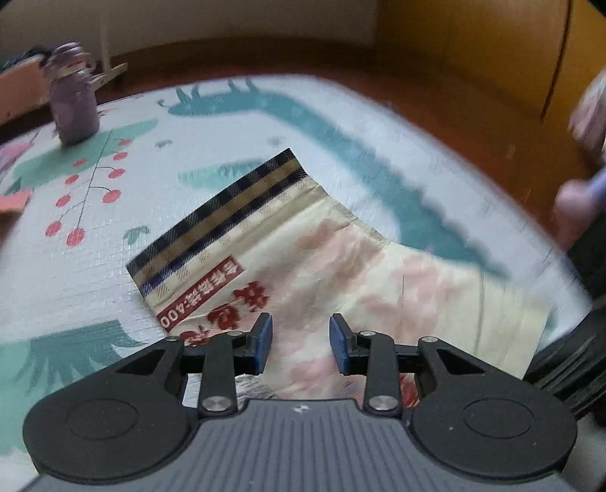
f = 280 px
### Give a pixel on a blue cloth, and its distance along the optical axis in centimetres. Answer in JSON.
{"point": null, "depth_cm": null}

